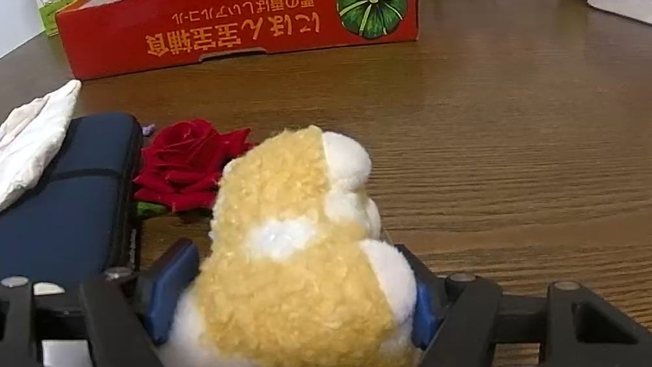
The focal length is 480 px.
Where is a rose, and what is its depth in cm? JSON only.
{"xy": [184, 160], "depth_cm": 21.7}
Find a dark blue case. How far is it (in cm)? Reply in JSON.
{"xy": [73, 227], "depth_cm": 18.5}
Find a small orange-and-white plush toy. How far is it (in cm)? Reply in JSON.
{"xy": [303, 294], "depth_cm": 9.5}
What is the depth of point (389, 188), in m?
0.23
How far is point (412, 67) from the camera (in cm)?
34.9
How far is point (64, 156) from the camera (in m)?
0.23
